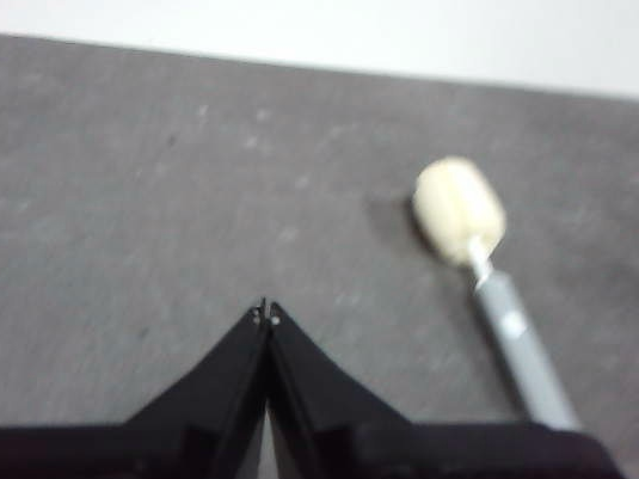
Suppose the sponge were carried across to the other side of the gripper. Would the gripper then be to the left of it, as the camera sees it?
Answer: no
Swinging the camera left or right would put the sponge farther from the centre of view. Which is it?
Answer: left
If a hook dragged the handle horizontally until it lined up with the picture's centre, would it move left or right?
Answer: left
